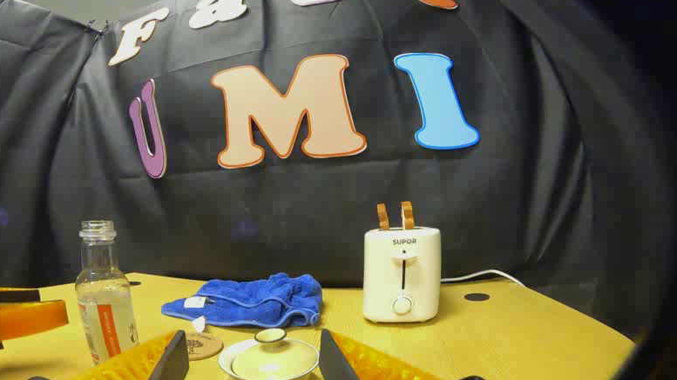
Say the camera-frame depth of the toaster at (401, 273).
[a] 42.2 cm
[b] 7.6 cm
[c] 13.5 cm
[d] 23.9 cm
[a] 42.2 cm
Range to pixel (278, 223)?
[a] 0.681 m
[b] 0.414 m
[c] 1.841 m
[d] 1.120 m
[a] 0.681 m
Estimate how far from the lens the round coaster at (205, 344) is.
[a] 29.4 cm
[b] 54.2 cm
[a] 29.4 cm
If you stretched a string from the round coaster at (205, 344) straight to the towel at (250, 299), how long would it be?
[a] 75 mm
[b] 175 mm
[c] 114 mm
[b] 175 mm
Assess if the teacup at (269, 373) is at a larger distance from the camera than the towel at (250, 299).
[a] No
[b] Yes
[a] No
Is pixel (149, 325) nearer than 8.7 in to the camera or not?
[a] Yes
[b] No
[b] No
